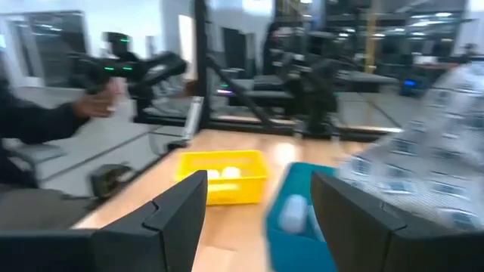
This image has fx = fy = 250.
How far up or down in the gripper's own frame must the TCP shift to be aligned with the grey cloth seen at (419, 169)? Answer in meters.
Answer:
It's 0.035 m down.
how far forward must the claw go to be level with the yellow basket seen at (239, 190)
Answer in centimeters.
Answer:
I'd say 25.3 cm.
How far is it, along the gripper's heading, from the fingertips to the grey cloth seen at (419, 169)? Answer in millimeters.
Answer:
Still 77 mm.
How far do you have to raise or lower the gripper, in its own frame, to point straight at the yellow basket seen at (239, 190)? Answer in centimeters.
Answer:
You'd move 16.5 cm down.
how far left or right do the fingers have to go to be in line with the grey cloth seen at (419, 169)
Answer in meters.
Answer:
My estimate is 0.131 m right.
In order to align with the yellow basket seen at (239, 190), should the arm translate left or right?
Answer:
Looks like left.
